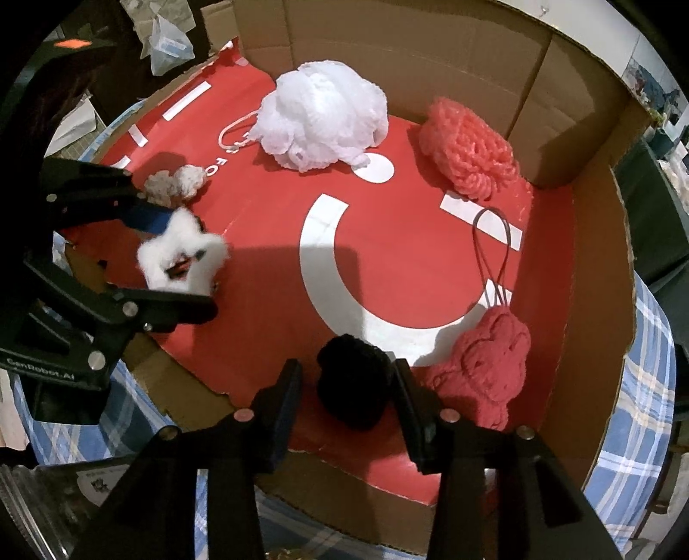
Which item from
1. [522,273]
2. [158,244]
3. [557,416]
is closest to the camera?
[557,416]

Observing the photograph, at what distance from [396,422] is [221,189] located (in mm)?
192

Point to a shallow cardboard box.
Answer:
(573, 276)

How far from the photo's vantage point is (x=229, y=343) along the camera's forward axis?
13.2 centimetres

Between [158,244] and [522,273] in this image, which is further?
[522,273]

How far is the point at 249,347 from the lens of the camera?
0.432 feet

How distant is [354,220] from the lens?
0.158 meters

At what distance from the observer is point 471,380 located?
3.98 inches

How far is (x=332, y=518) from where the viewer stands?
74 millimetres

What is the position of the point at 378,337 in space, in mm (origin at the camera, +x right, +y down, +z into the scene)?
(17, 20, 135)

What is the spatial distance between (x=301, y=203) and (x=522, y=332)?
0.149m

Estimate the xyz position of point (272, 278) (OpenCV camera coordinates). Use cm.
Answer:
(-4.1, -1.1, 14.4)

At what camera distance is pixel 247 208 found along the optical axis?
0.528 ft

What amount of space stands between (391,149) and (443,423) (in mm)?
189

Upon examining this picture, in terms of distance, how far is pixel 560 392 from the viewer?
8.8cm

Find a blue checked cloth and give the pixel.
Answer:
[637, 388]

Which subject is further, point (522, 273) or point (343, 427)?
point (522, 273)

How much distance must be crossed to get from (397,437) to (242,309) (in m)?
0.107

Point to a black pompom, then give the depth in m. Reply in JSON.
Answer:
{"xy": [353, 384], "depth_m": 0.106}

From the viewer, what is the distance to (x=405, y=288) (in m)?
0.144
